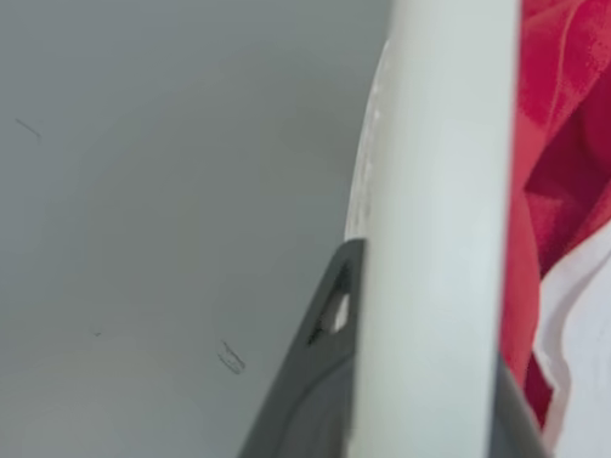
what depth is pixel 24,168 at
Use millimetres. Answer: Roughly 214 mm from the viewpoint.
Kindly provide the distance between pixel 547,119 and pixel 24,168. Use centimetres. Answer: It's about 17.4 cm.
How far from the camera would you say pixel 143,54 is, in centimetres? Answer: Depth: 22.1 cm.
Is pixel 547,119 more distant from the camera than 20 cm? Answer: No.
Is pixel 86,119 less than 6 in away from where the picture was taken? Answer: No.
